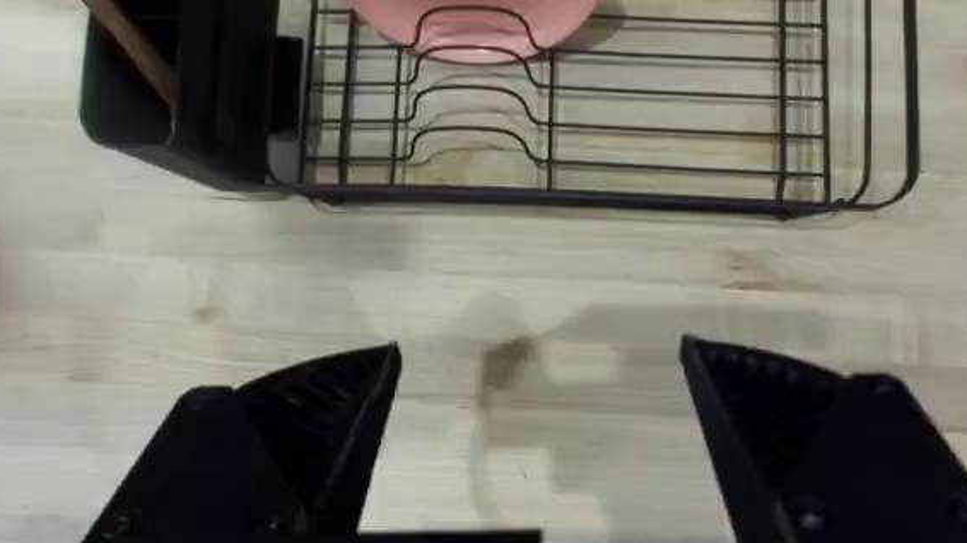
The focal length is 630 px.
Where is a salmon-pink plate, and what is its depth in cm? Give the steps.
Pixel: (474, 33)
Endpoints: (380, 32), (574, 32)
Size in the image = 574 − 380 = 194 px
Real size ≈ 13.3 cm
Distance from the camera = focal length × real size / size in the image = 630 × 13.3 / 194 = 43.2 cm
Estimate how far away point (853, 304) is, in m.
0.442
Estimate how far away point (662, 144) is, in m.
0.454
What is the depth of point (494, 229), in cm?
44.9
